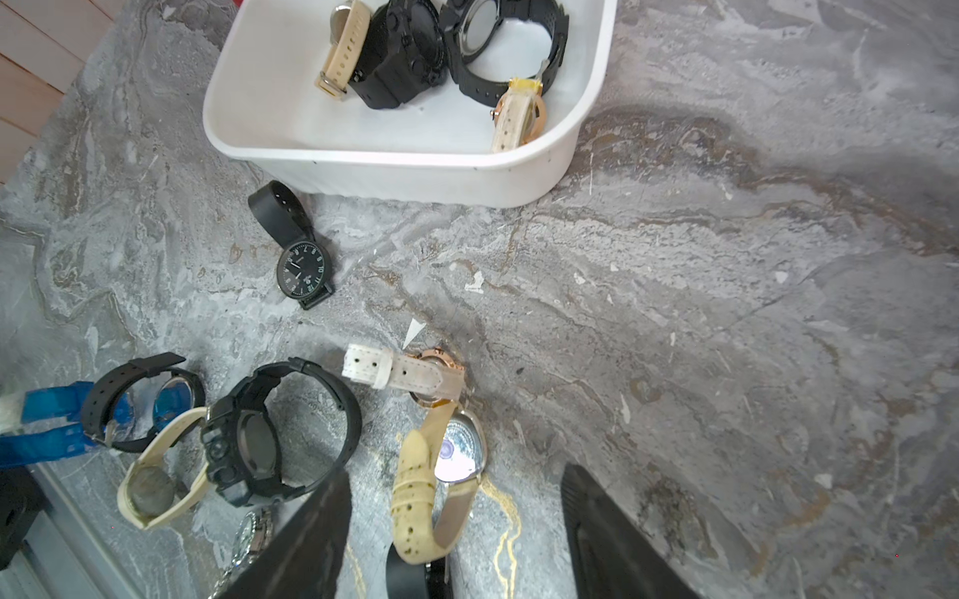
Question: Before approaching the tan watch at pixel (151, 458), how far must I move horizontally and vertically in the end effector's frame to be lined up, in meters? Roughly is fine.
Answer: 0.21 meters to the left / 0.11 meters down

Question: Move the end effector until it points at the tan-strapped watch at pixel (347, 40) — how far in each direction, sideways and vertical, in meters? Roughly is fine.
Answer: 0.08 meters to the left / 0.13 meters up

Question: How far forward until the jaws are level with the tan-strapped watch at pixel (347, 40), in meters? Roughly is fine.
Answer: 0.22 meters

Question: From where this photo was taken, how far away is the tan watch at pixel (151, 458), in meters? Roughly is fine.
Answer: 0.23 meters

